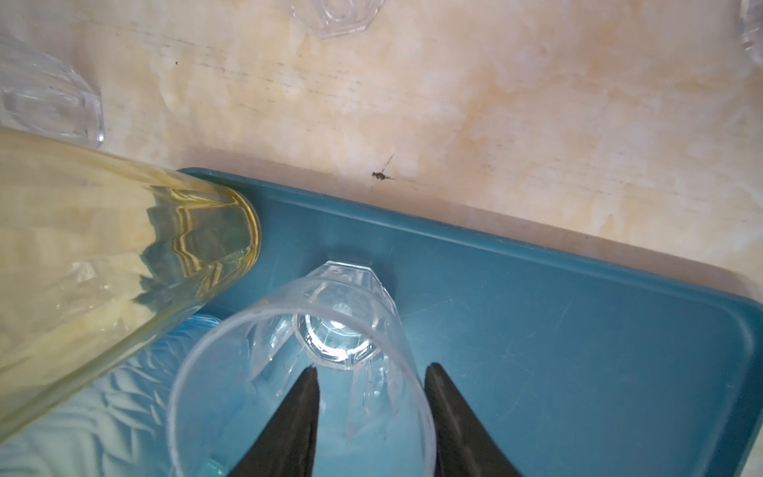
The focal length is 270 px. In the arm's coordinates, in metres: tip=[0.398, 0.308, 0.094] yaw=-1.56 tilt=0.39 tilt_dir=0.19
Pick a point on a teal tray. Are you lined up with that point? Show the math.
Teal tray: pixel (558, 331)
Spot straight below the gripper: (382, 306)
Error right in the image ≈ 0.108 m
Error up in the image ≈ -0.012 m
Image right, in the arm's axes = (cos(yaw), sin(yaw)) = (cos(-1.56), sin(-1.56)) = (0.011, -1.000)
Image up, in the arm's axes = (-sin(yaw), cos(yaw)) = (1.000, 0.011)
Move = error right * image right + error up * image up = 0.108 * (0.011, -1.000) + (-0.012) * (1.000, 0.011) = (-0.011, -0.108) m
Target = tip + move = (0.398, 0.308) + (-0.011, -0.108) = (0.387, 0.200) m
Distance to move = sqrt((-0.011)^2 + (-0.108)^2) = 0.109 m
Lined up (within 0.02 m)? 0.109 >= 0.02, so no
